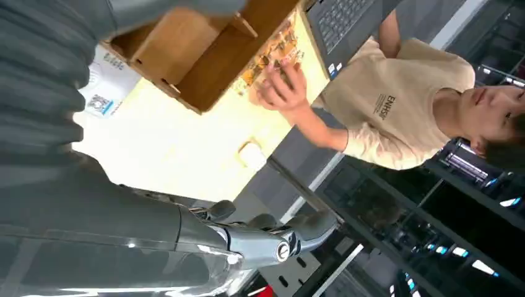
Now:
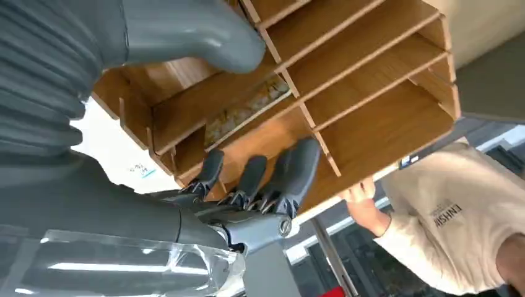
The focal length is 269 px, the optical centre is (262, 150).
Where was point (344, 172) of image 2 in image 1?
[260, 33]
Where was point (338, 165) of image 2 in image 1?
[255, 31]
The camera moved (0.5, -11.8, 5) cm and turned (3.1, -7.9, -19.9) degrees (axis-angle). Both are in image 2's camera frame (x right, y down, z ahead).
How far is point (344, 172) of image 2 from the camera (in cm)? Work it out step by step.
In image 1: (260, 33)
Lens distortion: small
Without the rotation = (260, 33) rotated by (-3.1, 7.9, 19.9) degrees = (334, 60)
Shift in y = 60 - 172 = -112 px
Pixels from centre = 60 - 150 = -90 px
Depth = (focal length × move down - pixels from centre × move ahead) / shift = (269 × (-11.8) - (-90) × 5) / (-112) = (-3174.2 - (-450)) / (-112) = -2724.2 / (-112) = 24.3 cm
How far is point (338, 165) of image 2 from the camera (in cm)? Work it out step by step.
In image 1: (255, 31)
Lens distortion: small
Without the rotation = (255, 31) rotated by (-3.1, 7.9, 19.9) degrees = (330, 57)
Shift in y = 57 - 165 = -108 px
Pixels from centre = 57 - 150 = -93 px
Depth = (focal length × move down - pixels from centre × move ahead) / shift = (269 × (-11.8) - (-93) × 5) / (-108) = (-3174.2 - (-465)) / (-108) = -2709.2 / (-108) = 25.1 cm
